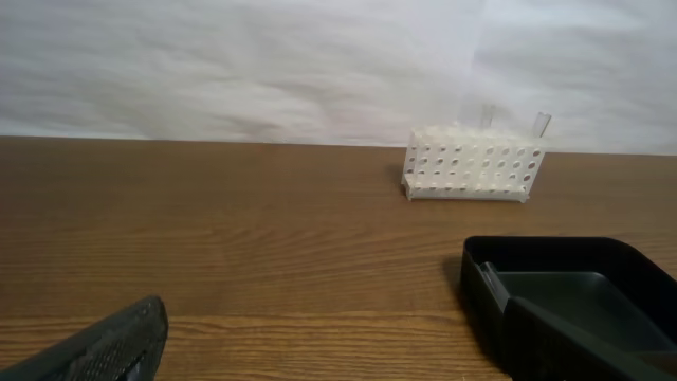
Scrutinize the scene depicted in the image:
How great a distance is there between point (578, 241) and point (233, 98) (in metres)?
0.532

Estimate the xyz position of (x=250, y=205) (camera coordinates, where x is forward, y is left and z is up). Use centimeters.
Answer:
(45.0, 10.8, -1.8)

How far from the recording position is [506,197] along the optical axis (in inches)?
19.59

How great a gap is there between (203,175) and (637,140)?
820mm

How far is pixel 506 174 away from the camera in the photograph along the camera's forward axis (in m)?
0.479

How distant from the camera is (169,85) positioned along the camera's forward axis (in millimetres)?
571

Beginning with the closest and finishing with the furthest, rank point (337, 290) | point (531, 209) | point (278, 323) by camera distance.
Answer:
point (278, 323)
point (337, 290)
point (531, 209)

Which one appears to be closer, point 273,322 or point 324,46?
point 273,322

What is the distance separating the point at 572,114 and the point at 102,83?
840 mm

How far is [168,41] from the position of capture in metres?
0.536

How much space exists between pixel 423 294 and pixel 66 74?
0.639m

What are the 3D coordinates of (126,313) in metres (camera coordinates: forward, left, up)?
(0.081, 0.049, -0.029)

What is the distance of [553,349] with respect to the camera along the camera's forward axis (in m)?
0.074

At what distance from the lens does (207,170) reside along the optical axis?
525 millimetres

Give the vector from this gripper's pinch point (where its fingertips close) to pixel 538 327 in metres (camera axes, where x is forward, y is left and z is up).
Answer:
(-0.017, -0.049, 0.004)

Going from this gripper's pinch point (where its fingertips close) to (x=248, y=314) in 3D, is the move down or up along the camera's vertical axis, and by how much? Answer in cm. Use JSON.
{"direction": "down", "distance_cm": 7.3}

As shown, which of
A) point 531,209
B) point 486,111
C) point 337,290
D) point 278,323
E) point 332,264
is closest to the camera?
point 278,323

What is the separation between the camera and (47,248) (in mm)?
358

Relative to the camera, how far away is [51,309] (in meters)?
0.293

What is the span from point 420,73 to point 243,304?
46.9cm

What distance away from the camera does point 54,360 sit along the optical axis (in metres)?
0.062

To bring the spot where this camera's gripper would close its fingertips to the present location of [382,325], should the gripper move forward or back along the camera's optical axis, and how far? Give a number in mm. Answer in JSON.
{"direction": "forward", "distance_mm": 203}

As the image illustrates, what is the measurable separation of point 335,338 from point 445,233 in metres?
0.208

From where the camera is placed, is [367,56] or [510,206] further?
[367,56]

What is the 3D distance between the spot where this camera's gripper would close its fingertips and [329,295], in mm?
237

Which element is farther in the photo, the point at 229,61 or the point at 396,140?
the point at 396,140

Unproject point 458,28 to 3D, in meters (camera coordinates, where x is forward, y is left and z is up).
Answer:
(0.549, -0.204, 0.264)
